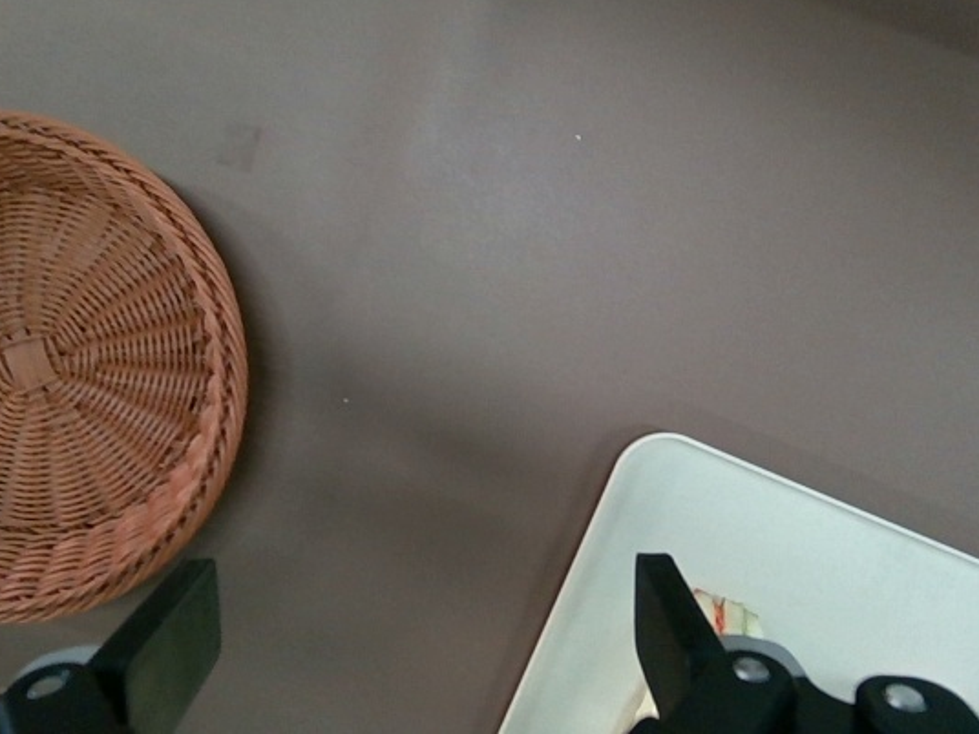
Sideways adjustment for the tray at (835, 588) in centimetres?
24.4 centimeters to the right
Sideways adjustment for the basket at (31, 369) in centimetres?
26.7 centimeters to the left
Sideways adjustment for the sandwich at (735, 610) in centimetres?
18.0 centimeters to the right
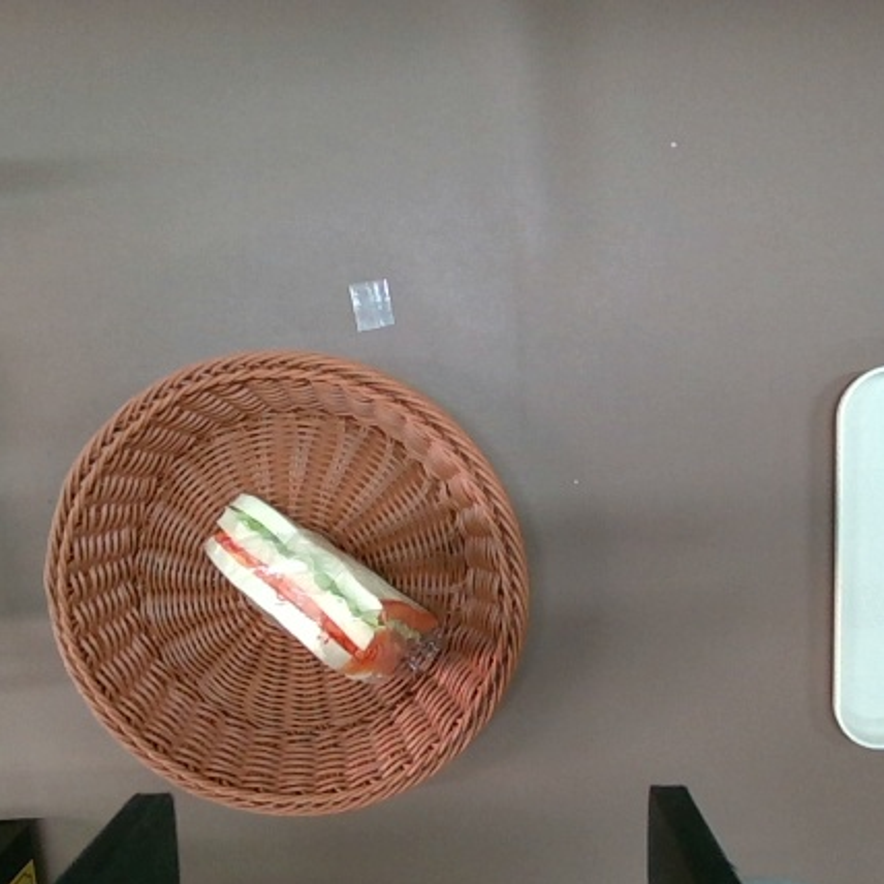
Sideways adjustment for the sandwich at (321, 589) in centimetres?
6.7 centimeters to the left
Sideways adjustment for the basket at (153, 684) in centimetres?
19.5 centimeters to the left
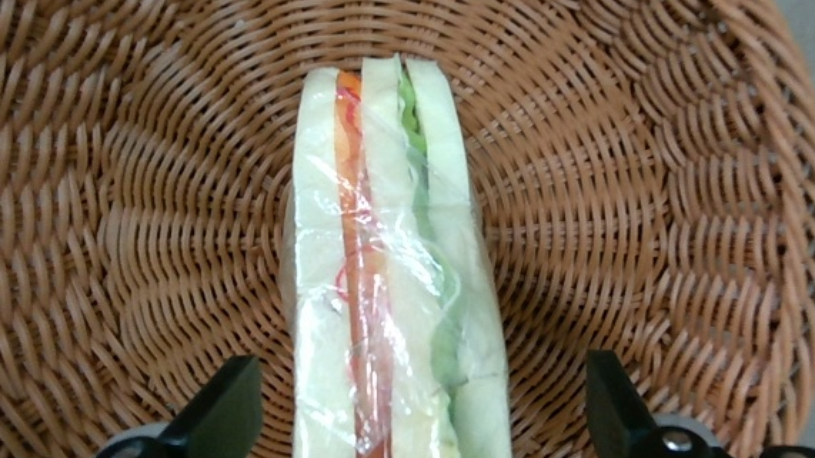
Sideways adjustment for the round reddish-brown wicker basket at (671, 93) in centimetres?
8.3 centimeters to the right
